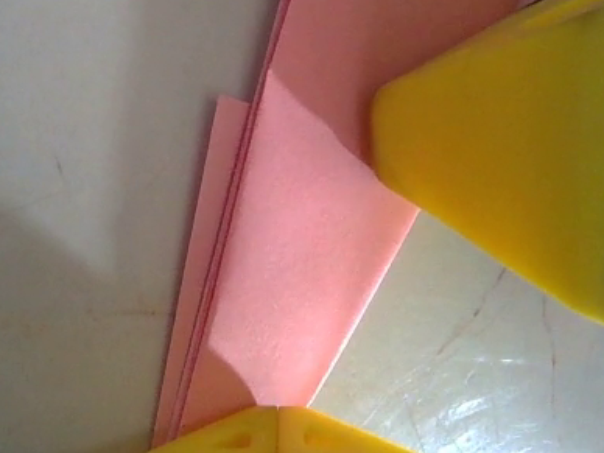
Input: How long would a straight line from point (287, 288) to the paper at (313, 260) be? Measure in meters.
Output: 0.006 m.
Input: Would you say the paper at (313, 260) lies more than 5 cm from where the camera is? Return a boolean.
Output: True
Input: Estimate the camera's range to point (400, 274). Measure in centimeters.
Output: 11.0 cm.
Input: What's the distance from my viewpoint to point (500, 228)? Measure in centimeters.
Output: 7.7 cm.
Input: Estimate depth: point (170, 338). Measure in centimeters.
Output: 8.3 cm.
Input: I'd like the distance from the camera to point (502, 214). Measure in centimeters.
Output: 7.7 cm.
